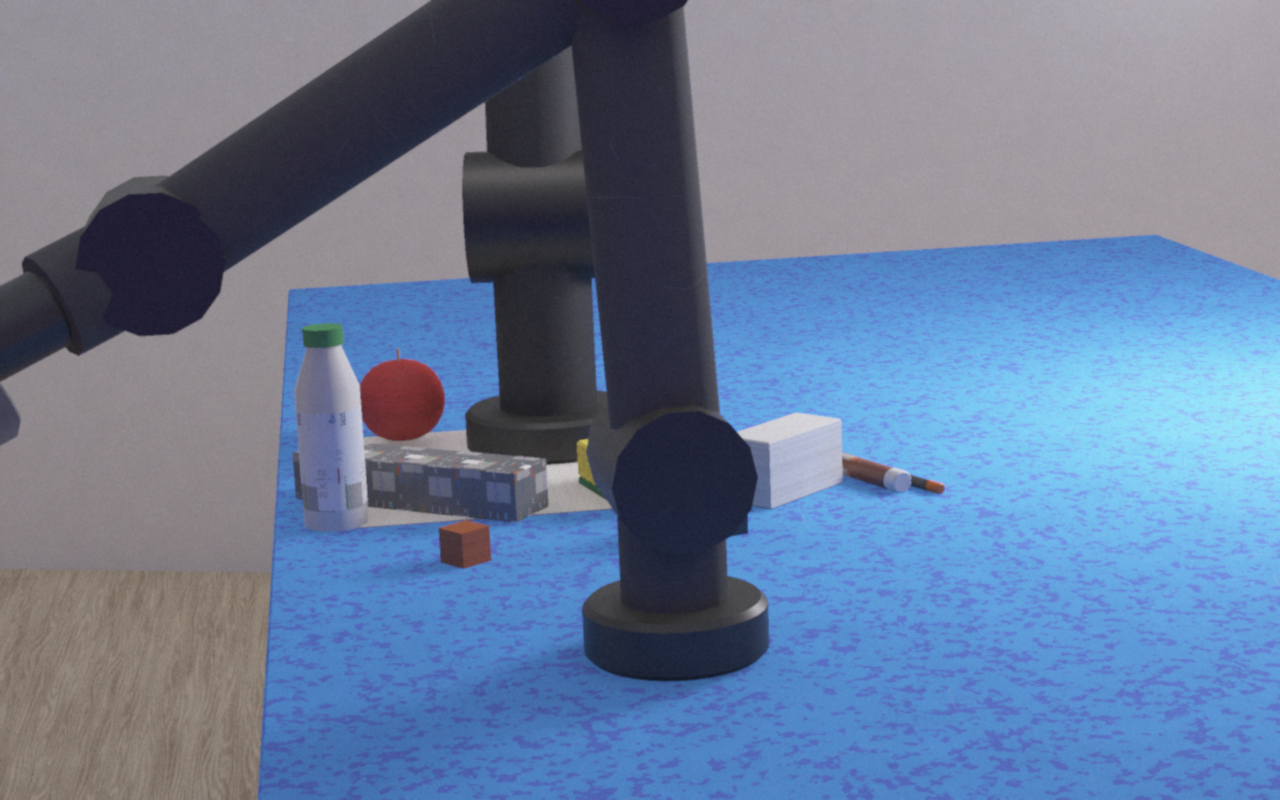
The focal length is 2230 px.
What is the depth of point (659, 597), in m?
1.318
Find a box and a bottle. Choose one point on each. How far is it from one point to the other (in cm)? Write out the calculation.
Box: at (451, 482), depth ≈ 167.7 cm
Bottle: at (330, 434), depth ≈ 163.9 cm
Gap across the image ≈ 9.3 cm
Depth gap = 167.7 - 163.9 = 3.8 cm
Straight-line distance = sqrt(gap across the image^2 + depth gap^2) = sqrt(9.3^2 + 3.8^2) = 10.0 cm
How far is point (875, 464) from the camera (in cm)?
172.0
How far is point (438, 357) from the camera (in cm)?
229.9
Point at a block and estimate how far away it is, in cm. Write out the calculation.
Position in the image: (464, 544)
Edges: (440, 546), (489, 543)
Size in the image = sqrt((489 - 440)^2 + (546 - 543)^2) = 49 px
Actual size ≈ 3.4 cm
Distance = focal length * actual size / size in the image = 2230 * 3.4 / 49 = 154.7 cm
